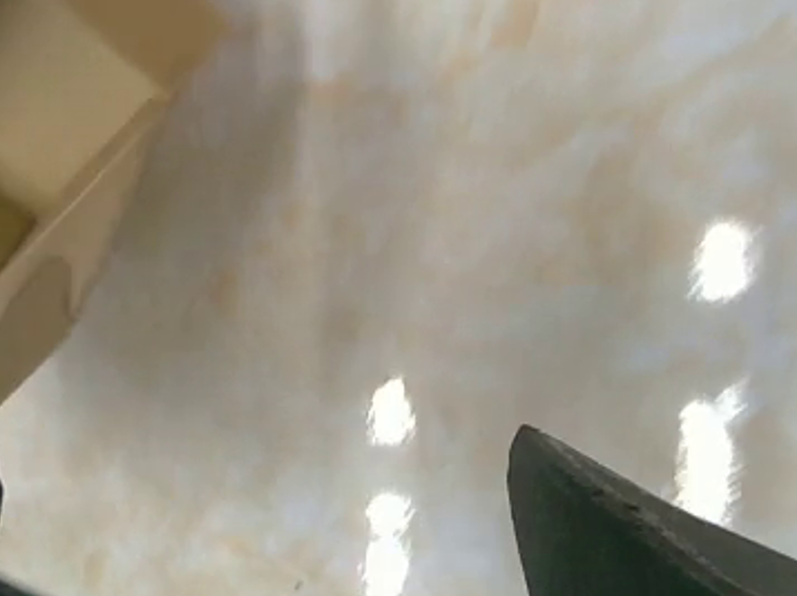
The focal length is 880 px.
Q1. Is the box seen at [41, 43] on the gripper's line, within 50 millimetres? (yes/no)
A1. No

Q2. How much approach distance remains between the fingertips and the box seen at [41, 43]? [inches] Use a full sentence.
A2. In the pointing direction, the distance still to close between the jaws and the box seen at [41, 43] is 9 inches.

